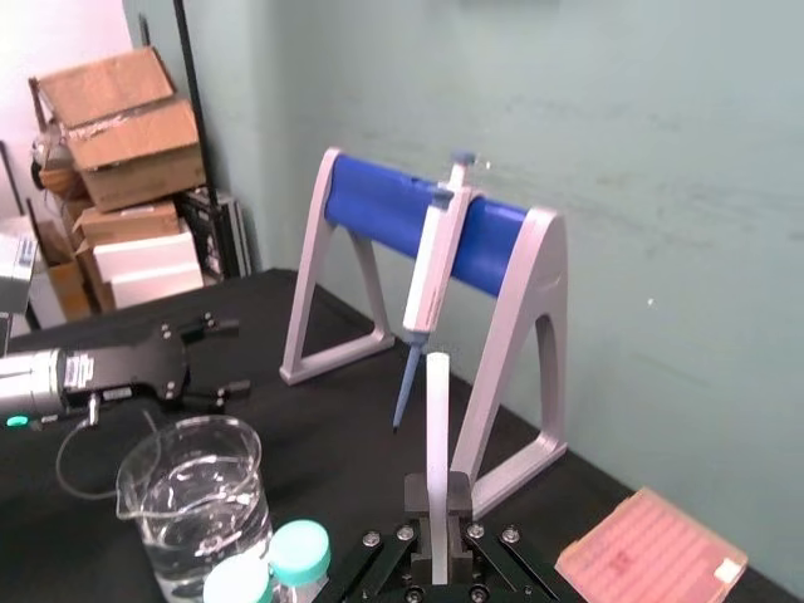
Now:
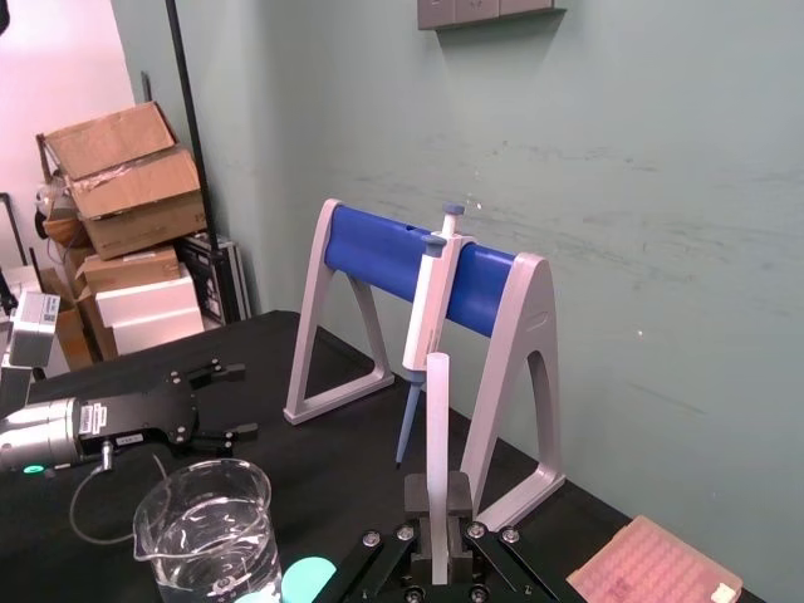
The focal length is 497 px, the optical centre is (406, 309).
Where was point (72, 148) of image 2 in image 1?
[66, 94]
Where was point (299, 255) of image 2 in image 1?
[301, 213]
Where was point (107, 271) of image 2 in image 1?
[105, 225]
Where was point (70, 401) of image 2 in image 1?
[55, 352]
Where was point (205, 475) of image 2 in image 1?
[193, 433]
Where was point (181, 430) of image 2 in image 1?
[171, 386]
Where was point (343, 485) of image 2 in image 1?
[338, 447]
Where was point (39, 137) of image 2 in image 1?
[32, 81]
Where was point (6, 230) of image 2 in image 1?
[3, 180]
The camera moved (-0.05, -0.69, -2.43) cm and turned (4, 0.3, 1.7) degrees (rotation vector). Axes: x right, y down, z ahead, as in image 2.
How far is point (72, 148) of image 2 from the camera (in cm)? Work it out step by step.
Match in image 1: (66, 94)
Lens distortion: small
Without the rotation = (66, 94) rotated by (-4, -0.3, -1.7) degrees = (66, 143)
Parallax in x = 66 - 72 = -6 px, too small to triangulate
Depth by eye ≈ 150.5 cm
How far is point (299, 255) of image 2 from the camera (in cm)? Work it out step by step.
Match in image 1: (301, 213)
Lens distortion: small
Without the rotation = (301, 213) rotated by (-4, -0.3, -1.7) degrees = (297, 252)
Parallax in y = 252 - 255 = -3 px, too small to triangulate
Depth by eye ≈ 143.3 cm
